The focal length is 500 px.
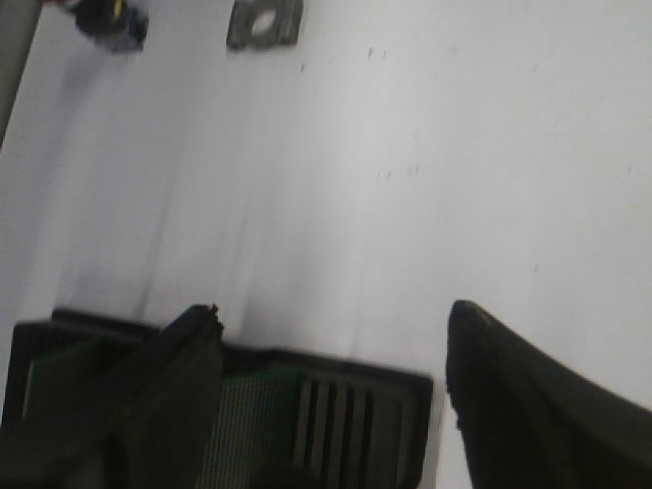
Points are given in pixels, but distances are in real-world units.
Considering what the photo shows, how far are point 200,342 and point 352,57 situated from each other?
0.873 feet

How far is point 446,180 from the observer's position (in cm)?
28.3

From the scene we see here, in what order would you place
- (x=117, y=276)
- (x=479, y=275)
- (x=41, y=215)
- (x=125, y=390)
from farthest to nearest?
1. (x=41, y=215)
2. (x=117, y=276)
3. (x=479, y=275)
4. (x=125, y=390)

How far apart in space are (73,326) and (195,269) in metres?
0.08

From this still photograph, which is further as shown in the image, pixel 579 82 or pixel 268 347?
pixel 268 347

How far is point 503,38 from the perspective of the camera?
292mm

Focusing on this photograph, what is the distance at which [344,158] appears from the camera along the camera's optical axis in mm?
311

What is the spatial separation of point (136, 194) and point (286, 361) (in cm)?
18.4

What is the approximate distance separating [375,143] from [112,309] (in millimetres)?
215

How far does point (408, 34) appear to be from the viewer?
1.037 feet

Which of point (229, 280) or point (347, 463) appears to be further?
point (229, 280)

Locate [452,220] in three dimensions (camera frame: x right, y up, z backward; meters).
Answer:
(0.070, 0.001, -0.277)

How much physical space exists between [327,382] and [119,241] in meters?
0.20

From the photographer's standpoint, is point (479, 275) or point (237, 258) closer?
point (479, 275)

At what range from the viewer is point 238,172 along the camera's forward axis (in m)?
0.34

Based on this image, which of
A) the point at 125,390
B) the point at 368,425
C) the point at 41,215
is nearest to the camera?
the point at 125,390

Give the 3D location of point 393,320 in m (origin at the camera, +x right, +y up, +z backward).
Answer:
(0.037, -0.054, -0.276)

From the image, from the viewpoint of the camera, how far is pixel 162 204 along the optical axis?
1.173 ft

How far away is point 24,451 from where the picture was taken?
2.44 inches

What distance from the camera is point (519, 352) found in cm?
9.0

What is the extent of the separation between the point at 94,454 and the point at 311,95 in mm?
292

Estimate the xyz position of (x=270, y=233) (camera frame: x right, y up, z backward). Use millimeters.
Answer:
(-36, -8, -319)

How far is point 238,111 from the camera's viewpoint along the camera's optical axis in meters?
0.35
